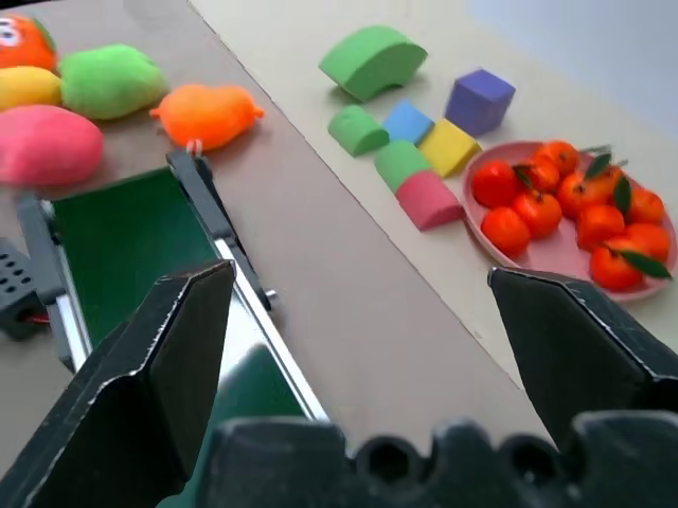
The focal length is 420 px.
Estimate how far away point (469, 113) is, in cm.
45.0
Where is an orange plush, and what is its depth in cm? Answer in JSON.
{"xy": [27, 44], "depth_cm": 42.2}
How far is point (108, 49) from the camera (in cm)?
42.0
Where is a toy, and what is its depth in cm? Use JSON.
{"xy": [375, 58], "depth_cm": 45.2}
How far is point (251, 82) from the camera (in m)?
0.495
